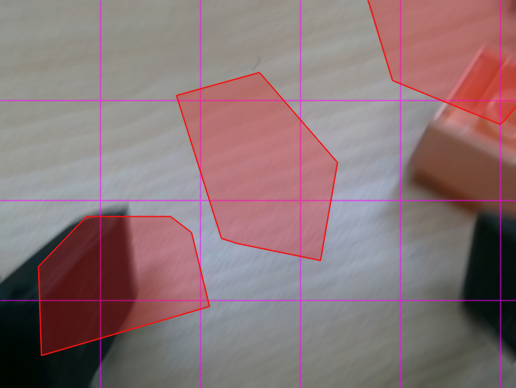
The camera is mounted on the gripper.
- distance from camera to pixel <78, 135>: 12.6 cm.
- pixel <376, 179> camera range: 11.8 cm.
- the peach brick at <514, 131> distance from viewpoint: 10.6 cm.
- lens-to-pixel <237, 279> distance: 10.3 cm.
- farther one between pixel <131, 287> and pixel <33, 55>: Pixel <33, 55>.
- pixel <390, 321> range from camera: 9.8 cm.
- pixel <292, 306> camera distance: 10.0 cm.
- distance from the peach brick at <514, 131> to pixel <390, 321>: 5.8 cm.
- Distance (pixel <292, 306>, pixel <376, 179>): 4.4 cm.
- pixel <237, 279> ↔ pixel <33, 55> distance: 10.6 cm.
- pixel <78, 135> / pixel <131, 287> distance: 5.5 cm.
